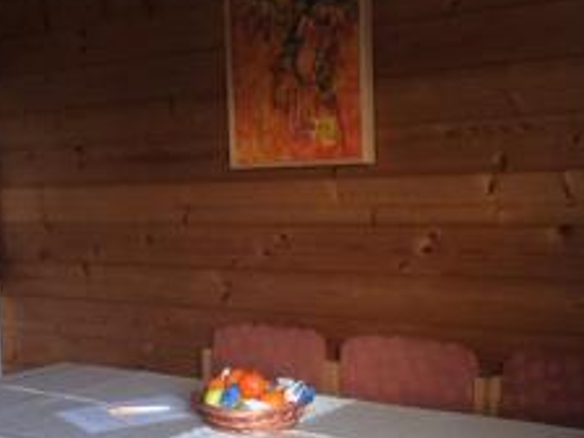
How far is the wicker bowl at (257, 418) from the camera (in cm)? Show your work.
Opposite edges: (197, 412), (304, 411)
Real span: about 22.0 cm
Span in pixels = sqrt((304 - 197)^2 + (412 - 411)^2) = 107 px
Focal length: about 1120 px
Distance = focal length * real span / span in pixels = 1120 * 22.0 / 107 = 230.3 cm
